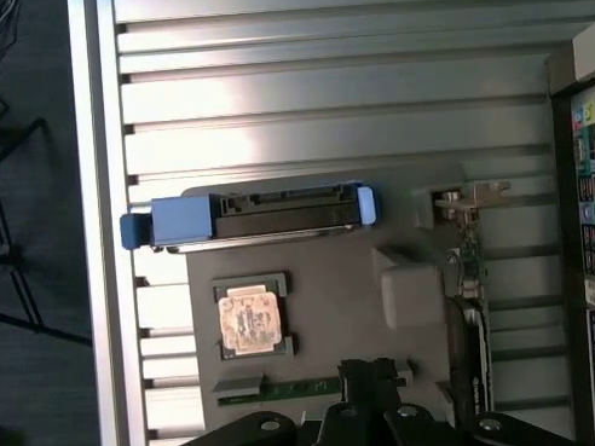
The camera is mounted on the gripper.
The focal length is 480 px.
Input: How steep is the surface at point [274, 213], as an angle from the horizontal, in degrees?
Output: approximately 2°
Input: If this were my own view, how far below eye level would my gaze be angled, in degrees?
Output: approximately 85°
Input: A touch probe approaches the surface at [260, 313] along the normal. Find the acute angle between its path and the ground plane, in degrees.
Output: approximately 89°
